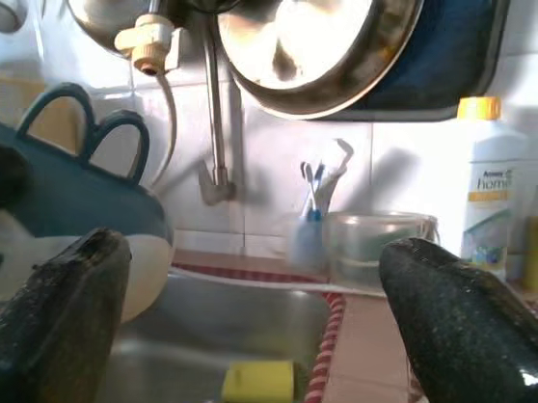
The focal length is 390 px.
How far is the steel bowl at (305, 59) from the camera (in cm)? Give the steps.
Real span ≈ 20.5 cm
Edge pixels: (228, 59), (395, 59)
Span in the image = 395 − 228 = 167 px
Distance from the camera = focal length × real span / span in the image = 390 × 20.5 / 167 = 47.9 cm
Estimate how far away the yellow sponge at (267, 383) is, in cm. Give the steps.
Real span ≈ 9.4 cm
Edge pixels: (224, 381), (294, 385)
Span in the image = √((294 − 224)² + (385 − 381)²) = 70 px
Distance from the camera = focal length × real span / span in the image = 390 × 9.4 / 70 = 52.4 cm
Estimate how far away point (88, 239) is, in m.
0.088
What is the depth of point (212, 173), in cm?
55.9
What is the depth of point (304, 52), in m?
0.453
